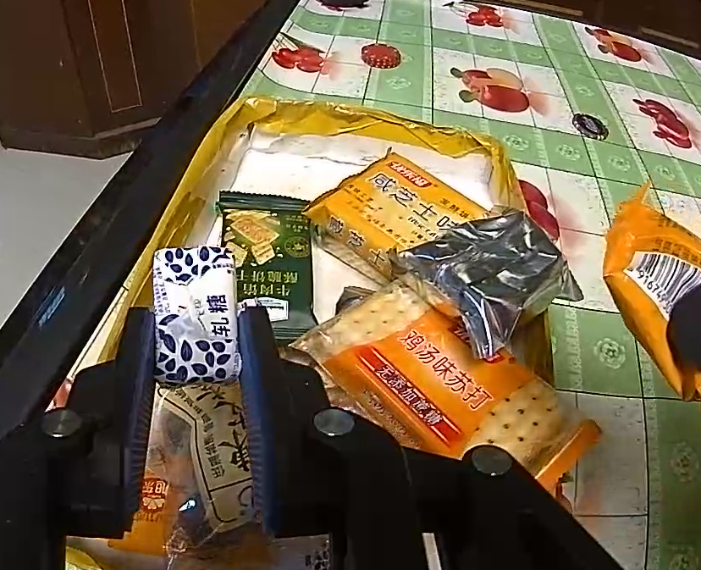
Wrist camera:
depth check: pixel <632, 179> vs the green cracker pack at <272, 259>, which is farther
pixel <632, 179>
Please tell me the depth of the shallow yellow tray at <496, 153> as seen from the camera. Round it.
33 centimetres
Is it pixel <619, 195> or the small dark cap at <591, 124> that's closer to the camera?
pixel <619, 195>
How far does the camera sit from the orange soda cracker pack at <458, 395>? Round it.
20 centimetres
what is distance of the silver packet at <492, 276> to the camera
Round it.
22 centimetres
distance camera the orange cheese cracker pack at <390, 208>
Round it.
28 centimetres
